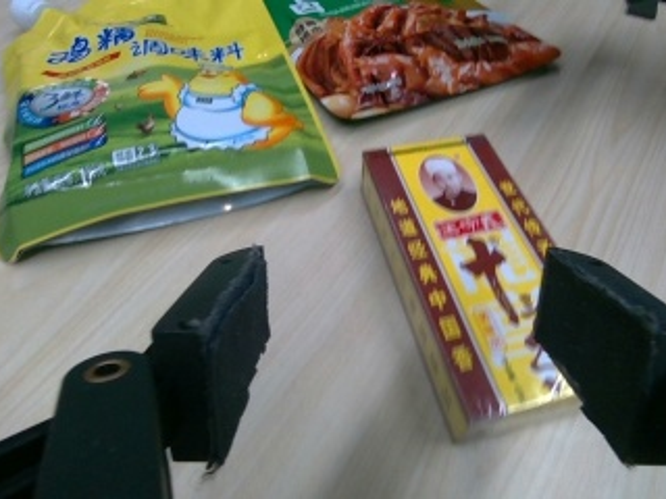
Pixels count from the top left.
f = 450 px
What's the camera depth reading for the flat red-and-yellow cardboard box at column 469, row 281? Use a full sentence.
The estimated depth of the flat red-and-yellow cardboard box at column 469, row 281 from the camera is 6.1 inches.
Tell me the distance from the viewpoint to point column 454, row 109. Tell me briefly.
Point column 454, row 109 is at a depth of 9.9 inches.
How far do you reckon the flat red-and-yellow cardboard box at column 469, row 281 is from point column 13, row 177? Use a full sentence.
As the crow flies, the flat red-and-yellow cardboard box at column 469, row 281 to point column 13, row 177 is 7.4 inches.
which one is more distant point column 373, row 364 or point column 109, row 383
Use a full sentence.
When point column 373, row 364 and point column 109, row 383 are compared by camera distance, the farther is point column 373, row 364.
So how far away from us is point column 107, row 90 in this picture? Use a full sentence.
Point column 107, row 90 lies at roughly 8.8 inches from the camera.
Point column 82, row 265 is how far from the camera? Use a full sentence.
Looking through the camera, point column 82, row 265 is about 7.5 inches away.
